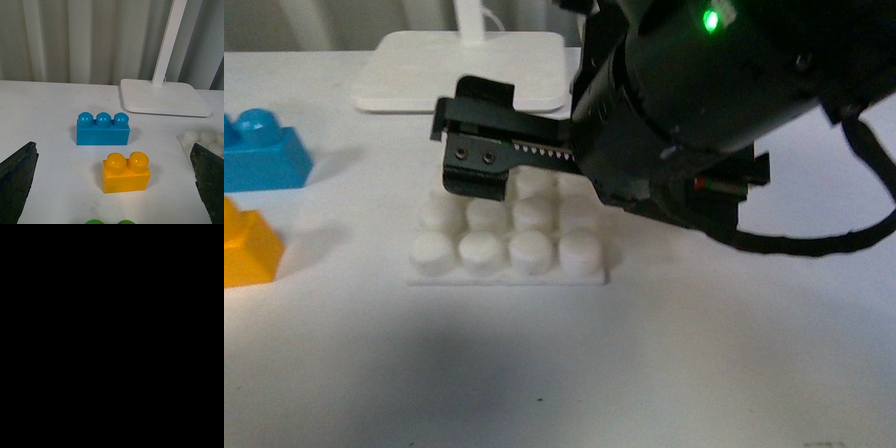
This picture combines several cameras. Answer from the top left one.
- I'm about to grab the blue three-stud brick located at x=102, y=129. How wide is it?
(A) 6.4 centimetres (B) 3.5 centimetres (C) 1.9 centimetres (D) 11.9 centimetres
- (A)
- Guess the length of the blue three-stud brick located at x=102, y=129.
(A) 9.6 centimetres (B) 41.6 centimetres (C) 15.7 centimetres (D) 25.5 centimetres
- (A)
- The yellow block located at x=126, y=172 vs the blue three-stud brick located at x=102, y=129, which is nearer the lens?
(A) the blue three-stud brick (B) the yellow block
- (B)
